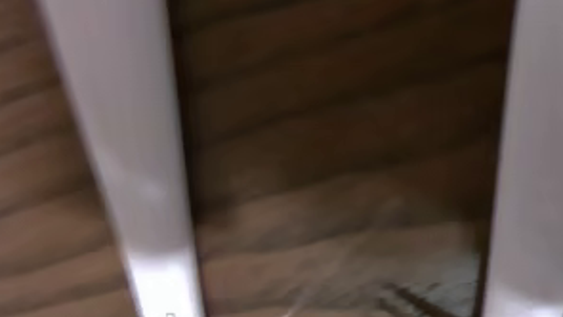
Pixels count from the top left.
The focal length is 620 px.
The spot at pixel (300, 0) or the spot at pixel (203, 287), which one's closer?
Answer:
The spot at pixel (300, 0)
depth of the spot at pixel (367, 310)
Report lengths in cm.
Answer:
12.1 cm
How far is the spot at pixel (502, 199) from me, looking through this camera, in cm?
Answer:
10.3 cm
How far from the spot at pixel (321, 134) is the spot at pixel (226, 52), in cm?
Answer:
2.2 cm
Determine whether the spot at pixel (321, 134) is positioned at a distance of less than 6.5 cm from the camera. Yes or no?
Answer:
No
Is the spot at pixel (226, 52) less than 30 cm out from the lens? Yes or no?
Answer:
Yes
